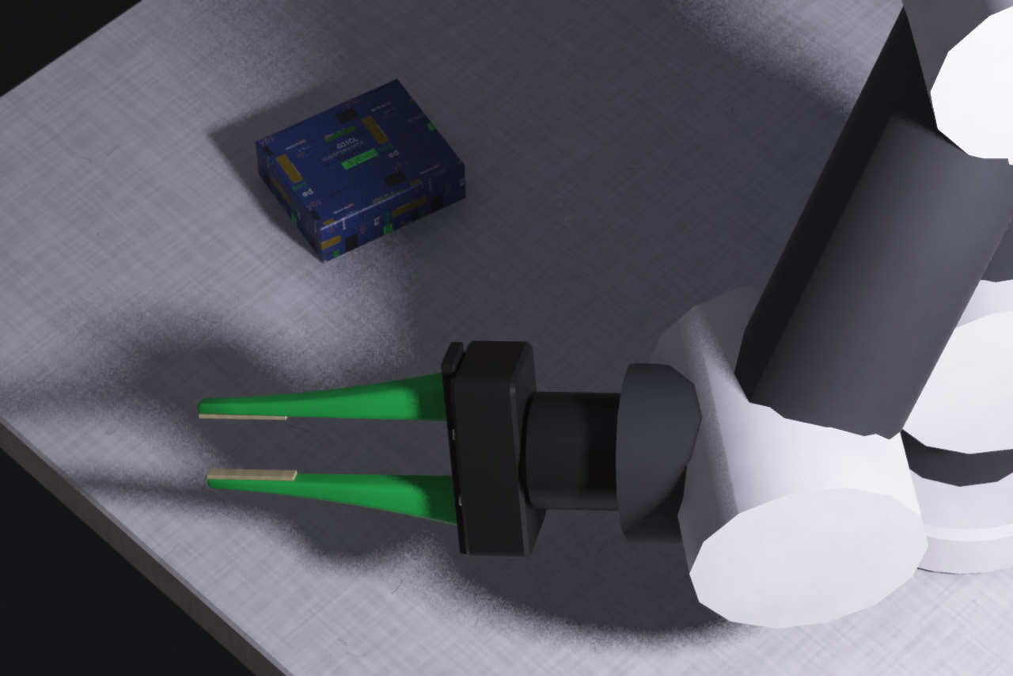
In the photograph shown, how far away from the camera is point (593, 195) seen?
6.100 feet

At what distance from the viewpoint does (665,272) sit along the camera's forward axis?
1826 millimetres

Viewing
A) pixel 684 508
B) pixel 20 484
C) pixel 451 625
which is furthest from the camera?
pixel 20 484

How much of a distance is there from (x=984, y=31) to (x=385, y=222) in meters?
0.49

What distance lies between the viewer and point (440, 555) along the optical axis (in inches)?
67.72

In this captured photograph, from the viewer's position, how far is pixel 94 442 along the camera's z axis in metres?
1.76

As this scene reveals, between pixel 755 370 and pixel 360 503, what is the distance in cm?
20.7

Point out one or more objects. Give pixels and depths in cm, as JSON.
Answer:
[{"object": "box", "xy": [361, 170], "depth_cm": 183.5}]

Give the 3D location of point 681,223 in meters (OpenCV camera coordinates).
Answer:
(0.091, -0.059, 1.846)

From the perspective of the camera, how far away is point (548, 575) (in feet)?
5.62

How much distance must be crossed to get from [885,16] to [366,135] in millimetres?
299

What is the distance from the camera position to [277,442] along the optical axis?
1763 millimetres

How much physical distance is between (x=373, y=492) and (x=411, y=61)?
354mm

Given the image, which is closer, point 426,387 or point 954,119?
point 954,119

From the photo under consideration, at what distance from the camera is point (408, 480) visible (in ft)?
5.39

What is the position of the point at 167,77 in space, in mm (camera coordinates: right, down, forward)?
(-182, -140, 1914)

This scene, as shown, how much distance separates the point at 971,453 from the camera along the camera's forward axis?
167.8 centimetres
